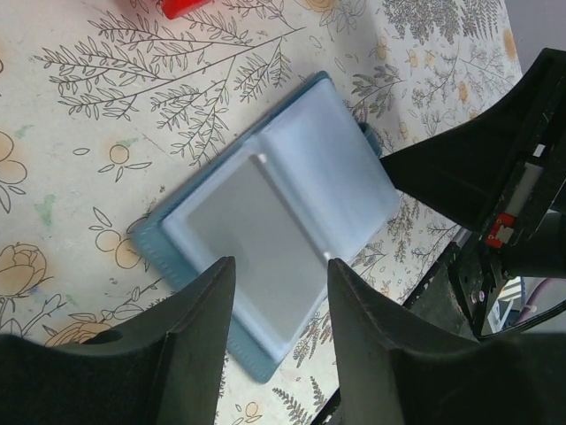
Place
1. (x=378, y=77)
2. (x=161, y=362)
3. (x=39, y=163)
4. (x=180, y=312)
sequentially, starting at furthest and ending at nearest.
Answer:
(x=378, y=77)
(x=39, y=163)
(x=180, y=312)
(x=161, y=362)

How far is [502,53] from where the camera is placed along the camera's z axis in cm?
46.7

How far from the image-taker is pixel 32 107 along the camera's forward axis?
0.465 feet

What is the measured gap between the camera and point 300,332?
21.7 centimetres

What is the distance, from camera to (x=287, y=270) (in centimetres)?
21.1

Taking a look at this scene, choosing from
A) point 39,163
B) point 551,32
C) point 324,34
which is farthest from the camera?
point 551,32

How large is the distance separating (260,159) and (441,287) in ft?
0.695

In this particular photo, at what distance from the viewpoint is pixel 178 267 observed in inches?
6.74

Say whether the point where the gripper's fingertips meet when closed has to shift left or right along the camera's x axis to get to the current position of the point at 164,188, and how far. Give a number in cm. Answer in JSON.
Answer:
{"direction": "left", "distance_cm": 5.3}

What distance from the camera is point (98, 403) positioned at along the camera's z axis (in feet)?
0.157

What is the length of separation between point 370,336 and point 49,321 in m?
0.123

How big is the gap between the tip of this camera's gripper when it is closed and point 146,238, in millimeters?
60

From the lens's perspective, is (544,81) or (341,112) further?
(341,112)

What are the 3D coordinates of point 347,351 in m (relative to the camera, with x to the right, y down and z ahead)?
(0.017, 0.037, 0.100)

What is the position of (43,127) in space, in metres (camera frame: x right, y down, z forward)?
(-0.090, -0.032, 0.144)

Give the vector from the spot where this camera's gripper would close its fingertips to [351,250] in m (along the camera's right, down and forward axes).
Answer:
(0.043, 0.003, 0.086)

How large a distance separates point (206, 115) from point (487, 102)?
0.366m

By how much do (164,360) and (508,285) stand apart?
450 mm

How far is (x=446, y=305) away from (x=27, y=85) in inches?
12.82

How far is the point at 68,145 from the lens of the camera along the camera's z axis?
0.149 m

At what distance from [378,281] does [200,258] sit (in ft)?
0.469

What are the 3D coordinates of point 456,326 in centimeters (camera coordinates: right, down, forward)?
(15.4, 10.1, 33.2)

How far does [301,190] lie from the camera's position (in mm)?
213

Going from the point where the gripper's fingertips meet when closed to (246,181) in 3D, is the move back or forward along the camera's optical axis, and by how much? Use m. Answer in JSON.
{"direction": "forward", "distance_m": 0.047}

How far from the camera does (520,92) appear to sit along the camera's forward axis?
0.619 ft

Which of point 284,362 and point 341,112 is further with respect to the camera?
point 341,112
